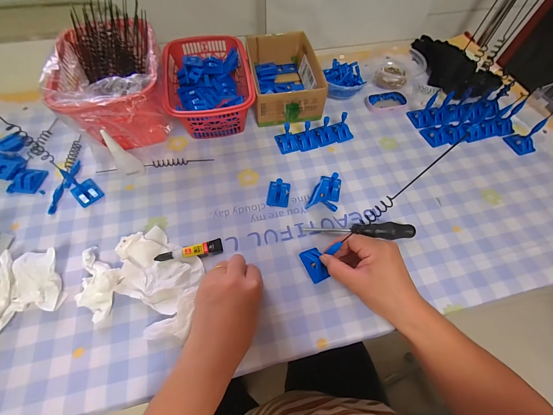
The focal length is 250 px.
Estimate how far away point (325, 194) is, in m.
0.378
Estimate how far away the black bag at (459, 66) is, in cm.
55.5
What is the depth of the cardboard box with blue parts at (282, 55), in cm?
49.2
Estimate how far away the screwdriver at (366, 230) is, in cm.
36.4
